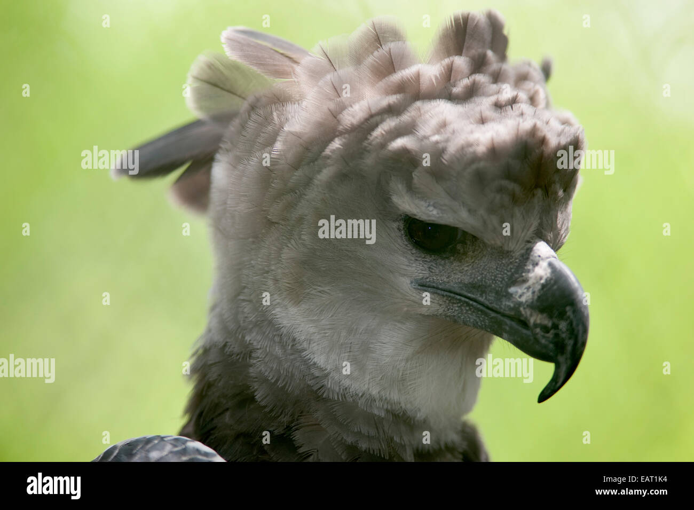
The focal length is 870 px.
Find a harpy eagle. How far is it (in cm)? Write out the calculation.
Pixel: (352, 292)
Edges: (279, 459), (463, 14)
Apparent size = √((463 − 279)² + (459 − 14)²) = 482 px
Real size ≈ 17.5 cm
Depth = focal length × real size ÷ apparent size = 870 × 17.5 ÷ 482 = 31.6 cm
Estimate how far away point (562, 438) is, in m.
0.463
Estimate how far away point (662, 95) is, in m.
0.435
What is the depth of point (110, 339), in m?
0.465
